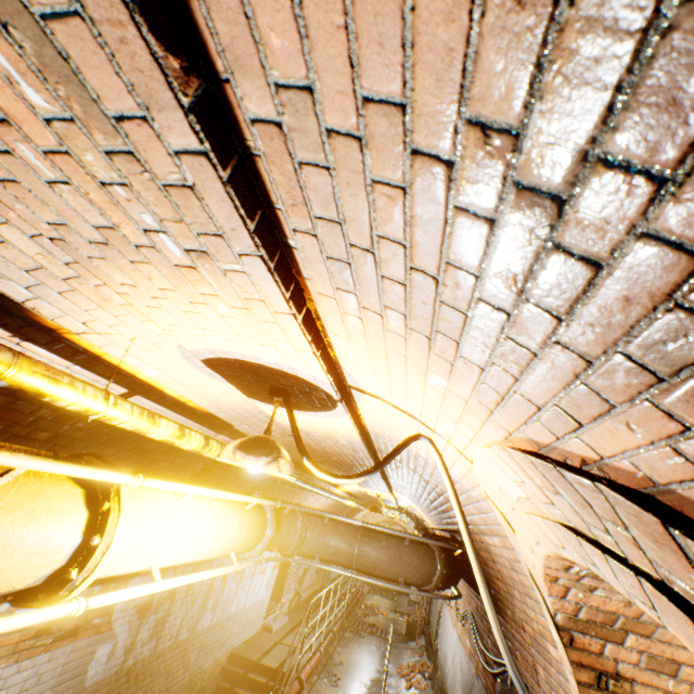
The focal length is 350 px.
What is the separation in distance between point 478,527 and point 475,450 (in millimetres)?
2143

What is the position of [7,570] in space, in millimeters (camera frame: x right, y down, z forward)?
(-1157, 762, 1181)

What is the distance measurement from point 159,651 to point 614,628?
238 inches

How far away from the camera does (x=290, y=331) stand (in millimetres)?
1402

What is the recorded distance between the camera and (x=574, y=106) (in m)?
0.42

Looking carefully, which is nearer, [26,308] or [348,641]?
[26,308]

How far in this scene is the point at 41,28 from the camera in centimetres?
57

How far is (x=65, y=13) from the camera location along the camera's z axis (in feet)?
1.77

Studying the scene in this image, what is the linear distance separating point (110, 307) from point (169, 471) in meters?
2.76

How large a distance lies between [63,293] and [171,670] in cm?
660

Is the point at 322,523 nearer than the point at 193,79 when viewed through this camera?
No

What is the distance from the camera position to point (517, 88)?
0.44 meters

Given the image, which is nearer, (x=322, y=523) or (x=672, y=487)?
(x=672, y=487)

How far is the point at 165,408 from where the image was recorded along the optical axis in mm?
2912

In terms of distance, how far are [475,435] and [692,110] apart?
4.52 ft

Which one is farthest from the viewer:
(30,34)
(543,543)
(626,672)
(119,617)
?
(119,617)

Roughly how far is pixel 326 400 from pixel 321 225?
1.45 metres

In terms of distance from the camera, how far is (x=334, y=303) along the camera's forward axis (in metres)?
1.30

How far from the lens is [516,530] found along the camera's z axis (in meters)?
1.63

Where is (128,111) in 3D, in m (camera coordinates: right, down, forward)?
(-0.42, -0.46, 0.67)

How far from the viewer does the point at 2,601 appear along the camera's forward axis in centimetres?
288

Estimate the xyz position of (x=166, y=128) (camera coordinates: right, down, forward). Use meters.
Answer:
(-0.36, -0.43, 0.69)

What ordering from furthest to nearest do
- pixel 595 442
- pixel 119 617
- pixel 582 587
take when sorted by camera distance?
1. pixel 119 617
2. pixel 582 587
3. pixel 595 442
